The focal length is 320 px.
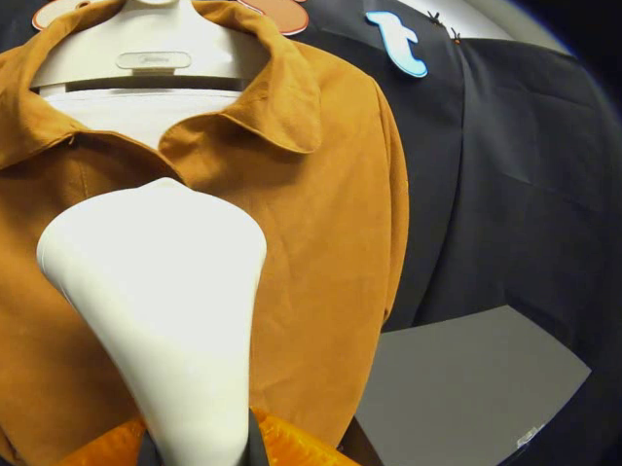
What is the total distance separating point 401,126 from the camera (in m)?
0.797

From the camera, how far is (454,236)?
1059 millimetres

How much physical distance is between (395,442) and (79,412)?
306 mm

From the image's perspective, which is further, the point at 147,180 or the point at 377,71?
the point at 377,71

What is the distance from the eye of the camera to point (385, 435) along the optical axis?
27.1cm

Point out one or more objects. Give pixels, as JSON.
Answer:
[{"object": "pale hanger", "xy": [148, 41]}, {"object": "white garment steamer", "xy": [166, 304]}]

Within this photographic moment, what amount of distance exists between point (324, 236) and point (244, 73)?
0.147m

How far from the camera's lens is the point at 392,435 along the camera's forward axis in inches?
10.71

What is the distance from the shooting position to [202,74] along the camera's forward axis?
0.190 m

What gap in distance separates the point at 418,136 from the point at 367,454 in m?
0.848

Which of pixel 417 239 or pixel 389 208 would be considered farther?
pixel 417 239

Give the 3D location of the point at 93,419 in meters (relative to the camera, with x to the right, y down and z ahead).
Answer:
(-0.144, 0.152, 0.148)

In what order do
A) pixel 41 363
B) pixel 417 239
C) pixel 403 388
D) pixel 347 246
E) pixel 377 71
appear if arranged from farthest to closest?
pixel 417 239 → pixel 377 71 → pixel 403 388 → pixel 347 246 → pixel 41 363

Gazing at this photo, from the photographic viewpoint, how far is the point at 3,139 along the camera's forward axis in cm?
10.9

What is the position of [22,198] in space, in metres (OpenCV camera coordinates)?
(-0.164, -0.032, 0.131)

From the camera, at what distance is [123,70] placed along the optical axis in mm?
161

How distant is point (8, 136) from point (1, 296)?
0.116 meters

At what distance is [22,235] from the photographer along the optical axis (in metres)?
0.132
